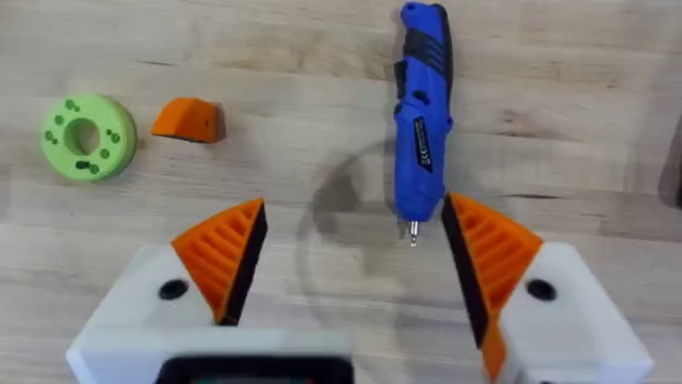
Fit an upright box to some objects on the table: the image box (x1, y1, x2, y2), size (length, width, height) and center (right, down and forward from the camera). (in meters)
1. orange plastic part: [151, 98, 217, 143], [0.038, 0.027, 0.087], [-0.138, -0.066, 0.364] m
2. green plastic ring: [39, 94, 136, 181], [0.092, 0.086, 0.021], [-0.257, -0.056, 0.405] m

